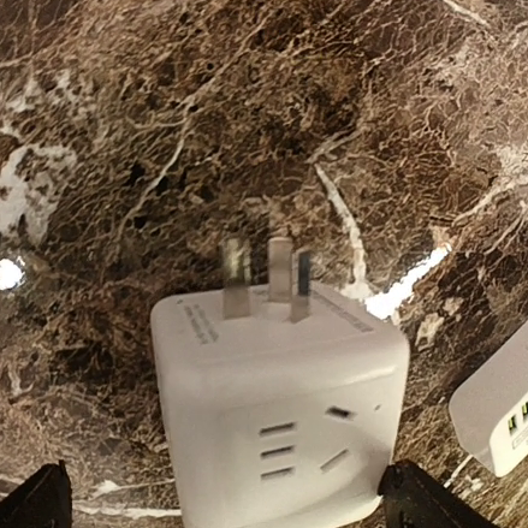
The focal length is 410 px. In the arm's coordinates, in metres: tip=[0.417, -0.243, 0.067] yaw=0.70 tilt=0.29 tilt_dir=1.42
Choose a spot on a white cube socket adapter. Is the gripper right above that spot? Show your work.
White cube socket adapter: at (283, 378)
Going straight down, the gripper lands at: (233, 491)
Gap right in the image: about 0.009 m
Gap up in the image: about 0.036 m
Image right, in the arm's axes = (cos(yaw), sin(yaw)) = (cos(0.70), sin(0.70)) = (0.765, 0.644)
Image up, in the arm's axes = (-sin(yaw), cos(yaw)) = (-0.644, 0.765)
Move = gap right * image right + gap up * image up = 0.009 * (0.765, 0.644) + 0.036 * (-0.644, 0.765) = (-0.016, 0.033) m
Target = tip + move = (0.417, -0.243) + (-0.016, 0.033) = (0.401, -0.210) m
Length of the move = sqrt((-0.016)^2 + 0.033^2) = 0.037 m
Lined up (within 0.02 m)? 0.037 >= 0.02, so no
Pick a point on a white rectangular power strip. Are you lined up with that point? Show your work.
White rectangular power strip: at (506, 405)
Going straight down, the gripper lands at: (233, 491)
Gap right in the image: about 0.127 m
Gap up in the image: about -0.017 m, after correcting for the viewing angle (in raw pixels, the point is above the landing spot)
Image right, in the arm's axes = (cos(yaw), sin(yaw)) = (cos(0.70), sin(0.70)) = (0.765, 0.644)
Image up, in the arm's axes = (-sin(yaw), cos(yaw)) = (-0.644, 0.765)
Move = gap right * image right + gap up * image up = 0.127 * (0.765, 0.644) + (-0.017) * (-0.644, 0.765) = (0.108, 0.069) m
Target = tip + move = (0.417, -0.243) + (0.108, 0.069) = (0.525, -0.174) m
Length of the move = sqrt(0.108^2 + 0.069^2) = 0.128 m
Lined up (within 0.02 m)? 0.128 >= 0.02, so no
